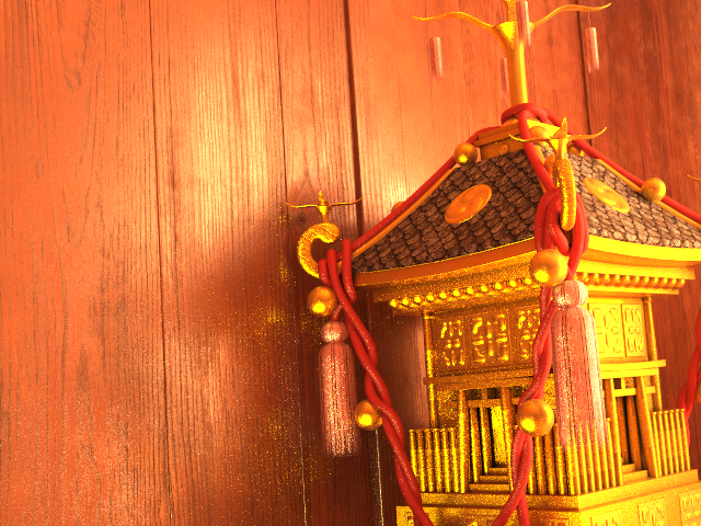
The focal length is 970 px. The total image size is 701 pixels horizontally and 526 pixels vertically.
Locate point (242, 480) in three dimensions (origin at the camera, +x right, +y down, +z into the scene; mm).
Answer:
(-173, 352, 1585)

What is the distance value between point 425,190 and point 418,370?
380mm

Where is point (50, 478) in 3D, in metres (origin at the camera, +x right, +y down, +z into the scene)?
(-0.41, 0.30, 1.38)

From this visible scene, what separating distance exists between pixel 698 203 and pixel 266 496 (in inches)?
67.8

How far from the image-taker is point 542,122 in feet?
5.59

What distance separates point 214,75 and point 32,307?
1.67 feet

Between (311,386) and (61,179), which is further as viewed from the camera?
(311,386)

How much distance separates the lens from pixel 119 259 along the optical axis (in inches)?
59.0

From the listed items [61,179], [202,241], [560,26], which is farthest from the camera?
[560,26]

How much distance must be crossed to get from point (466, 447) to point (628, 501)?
27 centimetres

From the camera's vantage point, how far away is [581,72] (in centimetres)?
243

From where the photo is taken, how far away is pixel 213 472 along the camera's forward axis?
155 centimetres

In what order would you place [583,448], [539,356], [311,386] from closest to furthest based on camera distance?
[583,448] → [539,356] → [311,386]

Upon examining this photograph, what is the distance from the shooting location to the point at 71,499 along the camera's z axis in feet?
4.58

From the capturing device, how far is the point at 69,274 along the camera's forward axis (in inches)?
56.8

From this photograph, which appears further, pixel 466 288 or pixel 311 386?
pixel 311 386

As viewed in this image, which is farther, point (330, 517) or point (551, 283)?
point (330, 517)

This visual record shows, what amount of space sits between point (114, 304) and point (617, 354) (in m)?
0.80

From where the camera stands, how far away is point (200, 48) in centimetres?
166

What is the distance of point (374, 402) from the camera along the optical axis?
5.25ft

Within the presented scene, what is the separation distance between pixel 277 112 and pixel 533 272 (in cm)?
65

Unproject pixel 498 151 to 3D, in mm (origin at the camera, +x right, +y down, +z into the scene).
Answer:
(258, -193, 1671)

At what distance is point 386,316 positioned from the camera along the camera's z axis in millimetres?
1839
